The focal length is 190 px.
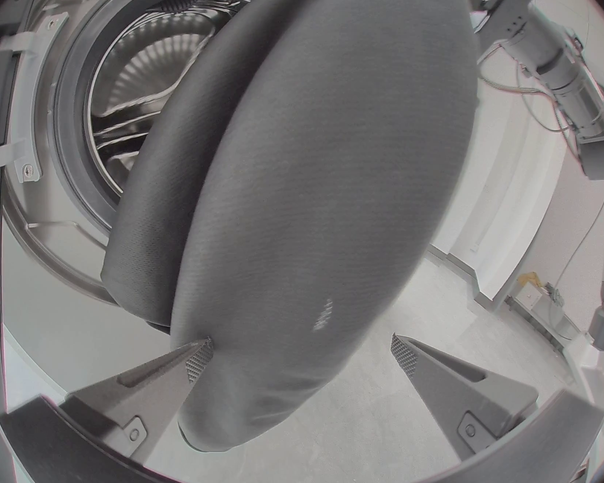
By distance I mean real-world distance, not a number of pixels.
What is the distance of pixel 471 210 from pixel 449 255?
2.088ft

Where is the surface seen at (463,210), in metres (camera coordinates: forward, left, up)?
(1.746, -1.833, 0.354)

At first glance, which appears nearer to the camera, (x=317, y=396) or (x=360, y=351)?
(x=317, y=396)

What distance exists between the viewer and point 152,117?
26.7 centimetres

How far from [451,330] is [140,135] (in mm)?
1379

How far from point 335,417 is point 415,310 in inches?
28.01

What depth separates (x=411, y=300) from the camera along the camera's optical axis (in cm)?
92.3

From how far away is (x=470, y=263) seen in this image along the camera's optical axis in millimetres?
1886

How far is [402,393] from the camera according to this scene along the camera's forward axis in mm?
417

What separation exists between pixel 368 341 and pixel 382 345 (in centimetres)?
5.5

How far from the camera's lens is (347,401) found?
0.37m

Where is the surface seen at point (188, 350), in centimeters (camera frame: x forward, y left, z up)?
(7.3, 5.3, -5.1)

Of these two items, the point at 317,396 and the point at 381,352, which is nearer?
the point at 317,396

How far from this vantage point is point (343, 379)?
42.5 cm

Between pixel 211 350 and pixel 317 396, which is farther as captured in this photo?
pixel 317 396

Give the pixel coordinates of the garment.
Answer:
(314,184)

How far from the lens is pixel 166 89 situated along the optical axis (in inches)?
9.96

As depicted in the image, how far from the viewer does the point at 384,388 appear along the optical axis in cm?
42.3
